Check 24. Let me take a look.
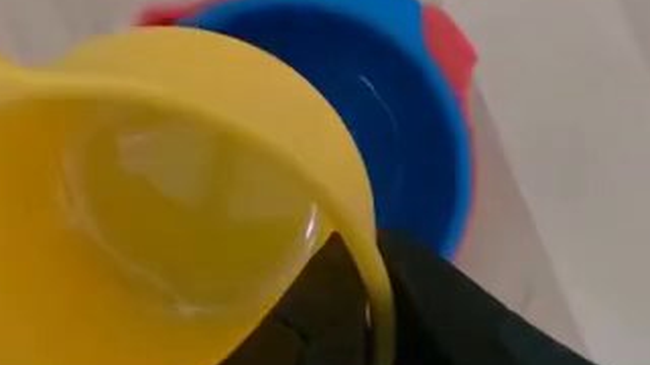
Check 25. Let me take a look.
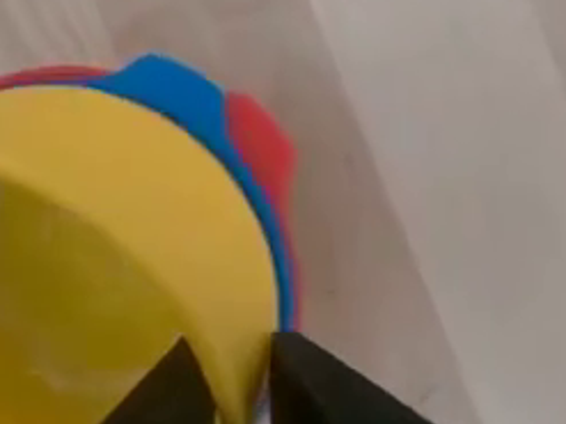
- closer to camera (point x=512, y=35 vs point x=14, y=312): Point x=14, y=312
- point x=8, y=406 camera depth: 14 cm
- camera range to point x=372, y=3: 18 cm
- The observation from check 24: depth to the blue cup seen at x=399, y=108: 18 cm
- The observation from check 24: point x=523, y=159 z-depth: 20 cm
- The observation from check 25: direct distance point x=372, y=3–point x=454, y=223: 6 cm
